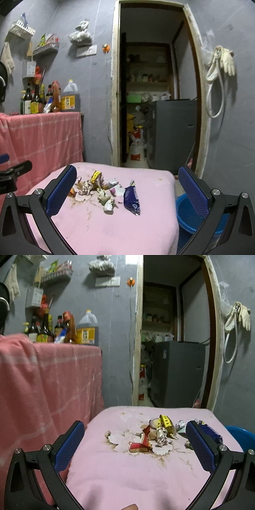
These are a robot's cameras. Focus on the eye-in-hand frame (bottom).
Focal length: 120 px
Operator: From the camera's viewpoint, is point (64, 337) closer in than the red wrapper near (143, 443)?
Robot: nope
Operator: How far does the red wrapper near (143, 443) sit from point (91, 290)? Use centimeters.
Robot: approx. 91.5cm
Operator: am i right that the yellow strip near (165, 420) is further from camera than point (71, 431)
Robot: yep
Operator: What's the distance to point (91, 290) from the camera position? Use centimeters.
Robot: approx. 63.2cm
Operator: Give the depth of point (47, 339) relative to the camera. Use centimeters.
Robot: approx. 53.4cm
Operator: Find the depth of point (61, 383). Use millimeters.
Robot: approx. 236mm
